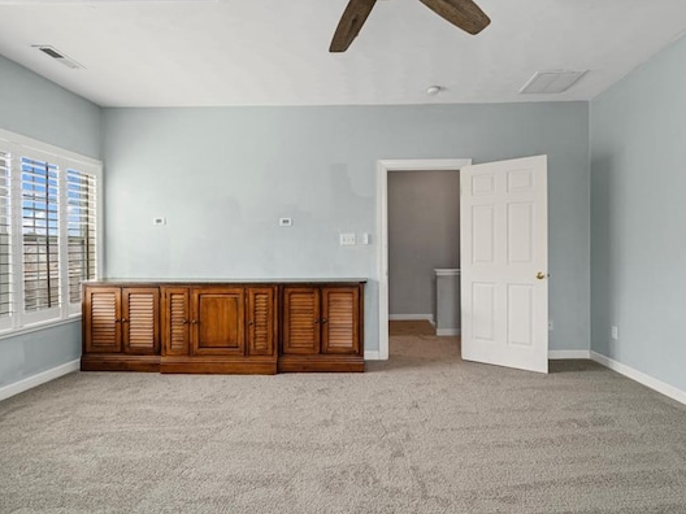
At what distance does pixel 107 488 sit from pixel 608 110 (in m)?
4.83

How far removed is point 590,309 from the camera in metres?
4.11

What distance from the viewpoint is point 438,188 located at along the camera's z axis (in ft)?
22.6

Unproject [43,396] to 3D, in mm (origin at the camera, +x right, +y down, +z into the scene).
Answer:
(-2375, 1112, 3364)

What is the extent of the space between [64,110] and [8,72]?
60 centimetres

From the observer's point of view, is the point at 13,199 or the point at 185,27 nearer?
the point at 185,27

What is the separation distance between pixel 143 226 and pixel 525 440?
415 cm

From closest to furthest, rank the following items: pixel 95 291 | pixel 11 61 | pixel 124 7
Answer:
pixel 124 7
pixel 11 61
pixel 95 291

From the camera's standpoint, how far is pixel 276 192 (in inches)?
173

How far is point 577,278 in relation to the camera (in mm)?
4113

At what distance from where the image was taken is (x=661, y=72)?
118 inches

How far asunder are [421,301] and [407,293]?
0.92 feet

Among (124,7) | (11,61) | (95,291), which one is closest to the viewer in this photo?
(124,7)

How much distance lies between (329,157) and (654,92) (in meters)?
2.95

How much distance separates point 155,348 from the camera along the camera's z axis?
3.97 metres

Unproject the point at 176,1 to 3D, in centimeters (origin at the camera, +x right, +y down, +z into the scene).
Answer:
(-102, -157, 253)

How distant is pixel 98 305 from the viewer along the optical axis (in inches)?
159

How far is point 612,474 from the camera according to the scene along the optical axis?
6.50 ft

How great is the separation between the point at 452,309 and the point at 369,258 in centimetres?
189

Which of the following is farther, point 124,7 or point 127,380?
point 127,380

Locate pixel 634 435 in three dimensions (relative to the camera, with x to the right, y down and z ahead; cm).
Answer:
(180, 110, 238)

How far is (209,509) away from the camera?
1.85 m

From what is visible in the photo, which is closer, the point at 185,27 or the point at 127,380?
the point at 185,27
